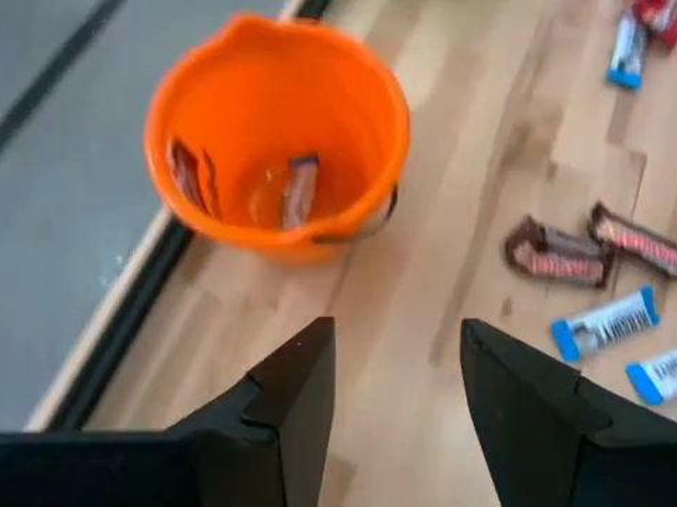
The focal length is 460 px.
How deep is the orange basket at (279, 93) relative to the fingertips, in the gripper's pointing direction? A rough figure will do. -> Approximately 11 in.
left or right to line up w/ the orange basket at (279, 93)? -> It's left for the orange basket at (279, 93).
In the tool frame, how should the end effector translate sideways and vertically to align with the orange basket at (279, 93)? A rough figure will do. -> Move 3 in left and 2 in up.
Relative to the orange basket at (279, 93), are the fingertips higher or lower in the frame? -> In the frame, the fingertips appear lower than the orange basket at (279, 93).
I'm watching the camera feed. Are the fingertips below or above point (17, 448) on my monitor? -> The fingertips appear above point (17, 448) in the camera image.
